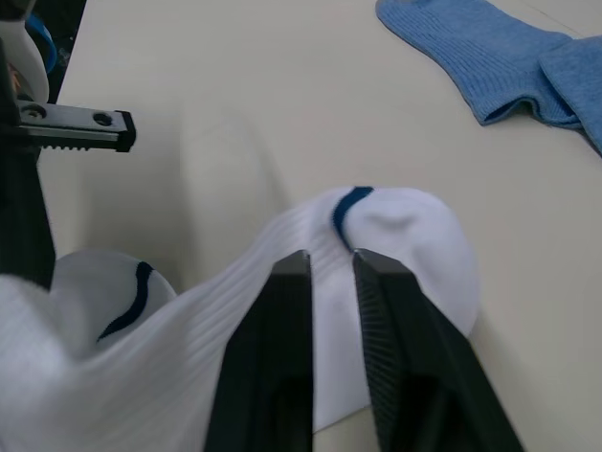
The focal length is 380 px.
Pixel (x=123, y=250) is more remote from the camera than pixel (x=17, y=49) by 0.058 meters.
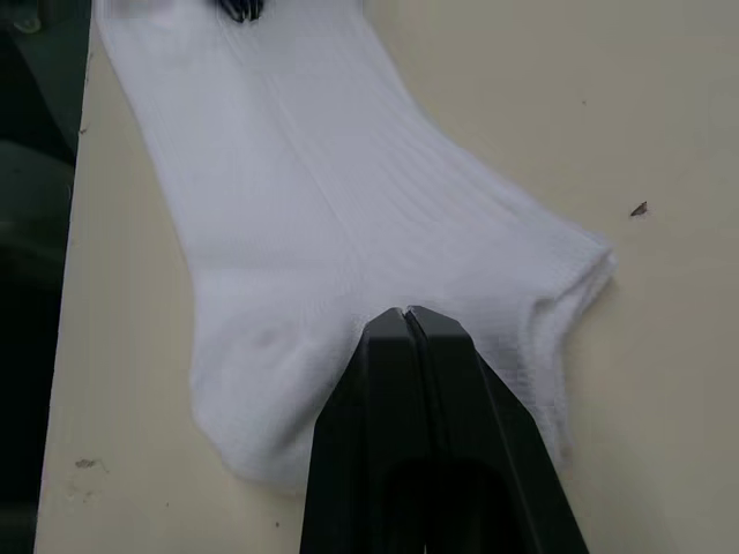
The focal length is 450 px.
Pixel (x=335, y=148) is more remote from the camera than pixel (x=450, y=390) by 0.077 meters.
